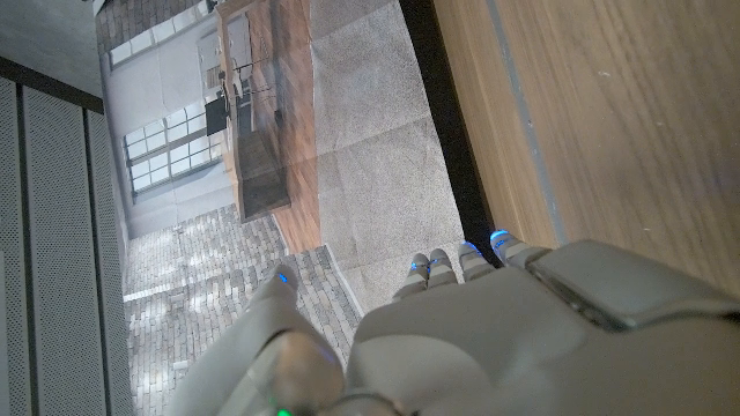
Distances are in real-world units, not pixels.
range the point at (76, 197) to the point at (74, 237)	16cm
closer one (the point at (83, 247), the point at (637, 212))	the point at (637, 212)
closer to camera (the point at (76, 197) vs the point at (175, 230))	the point at (175, 230)
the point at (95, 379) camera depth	104cm
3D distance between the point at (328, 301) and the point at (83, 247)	126cm
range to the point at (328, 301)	50cm
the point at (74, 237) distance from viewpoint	106cm
